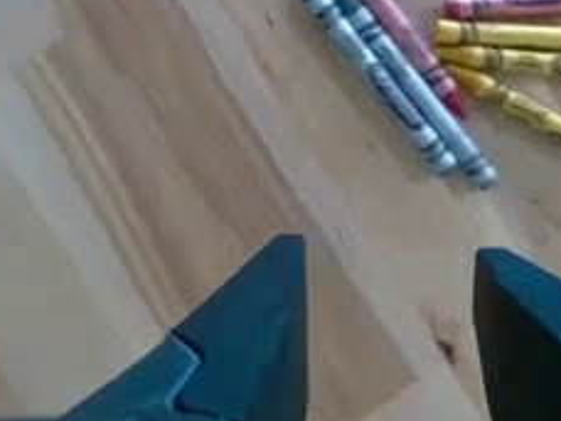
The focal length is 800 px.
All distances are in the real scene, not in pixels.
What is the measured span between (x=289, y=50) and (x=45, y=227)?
0.103 meters

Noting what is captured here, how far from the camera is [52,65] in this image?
27.4cm

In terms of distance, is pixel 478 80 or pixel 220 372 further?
pixel 478 80

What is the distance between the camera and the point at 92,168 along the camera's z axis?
27.7 centimetres

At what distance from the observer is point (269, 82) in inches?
11.10

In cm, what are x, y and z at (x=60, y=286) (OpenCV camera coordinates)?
(-7.3, 2.5, 27.7)

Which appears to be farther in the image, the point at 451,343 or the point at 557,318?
the point at 451,343

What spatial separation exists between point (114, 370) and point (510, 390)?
20.9 cm

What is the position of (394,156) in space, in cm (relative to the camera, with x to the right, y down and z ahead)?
(4.2, -2.0, 28.8)

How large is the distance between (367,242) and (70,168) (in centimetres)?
10.7

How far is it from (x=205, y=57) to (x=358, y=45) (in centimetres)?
5.4

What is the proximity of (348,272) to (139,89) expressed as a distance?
9.7 centimetres

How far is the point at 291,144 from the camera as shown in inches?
11.17

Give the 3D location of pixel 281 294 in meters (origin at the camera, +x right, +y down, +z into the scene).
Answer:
(0.000, 0.009, 0.087)

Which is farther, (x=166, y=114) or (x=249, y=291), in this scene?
(x=166, y=114)

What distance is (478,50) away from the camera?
0.927ft

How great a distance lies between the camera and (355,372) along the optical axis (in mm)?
289

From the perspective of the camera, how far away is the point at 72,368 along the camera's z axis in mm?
279

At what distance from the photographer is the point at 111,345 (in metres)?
0.280

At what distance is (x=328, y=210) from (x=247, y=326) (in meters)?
0.208

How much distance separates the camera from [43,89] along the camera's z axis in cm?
27.4
